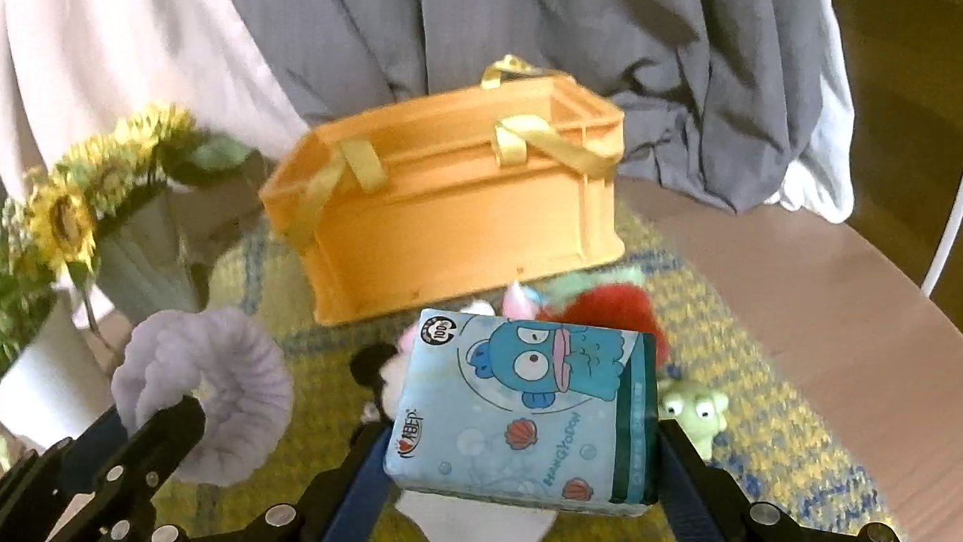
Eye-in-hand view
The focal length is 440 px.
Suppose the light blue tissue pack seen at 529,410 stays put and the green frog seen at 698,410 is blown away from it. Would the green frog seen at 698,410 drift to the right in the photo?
yes
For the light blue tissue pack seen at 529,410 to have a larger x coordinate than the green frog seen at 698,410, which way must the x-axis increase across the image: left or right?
left
